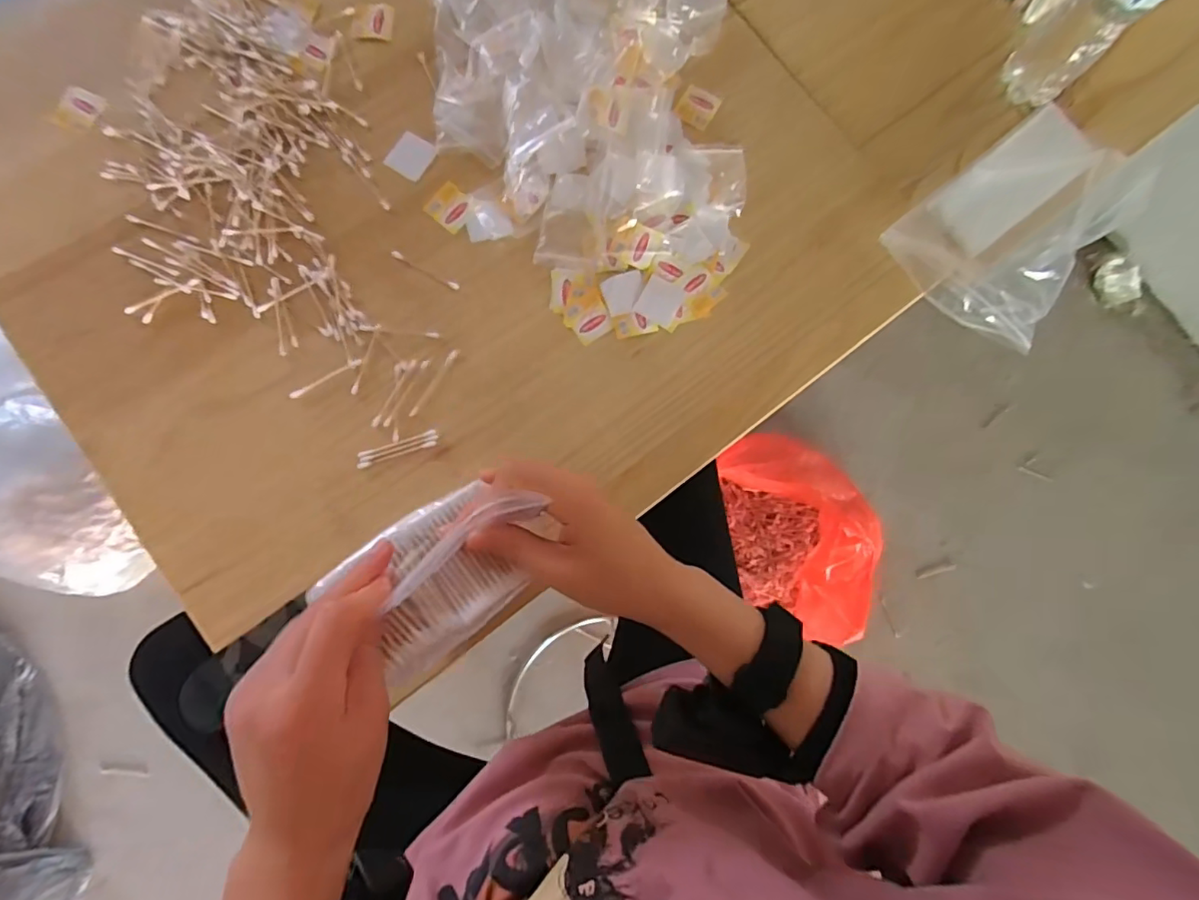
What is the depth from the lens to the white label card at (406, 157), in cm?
55.3
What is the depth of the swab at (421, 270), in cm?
53.7
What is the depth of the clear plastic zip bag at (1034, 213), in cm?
58.5
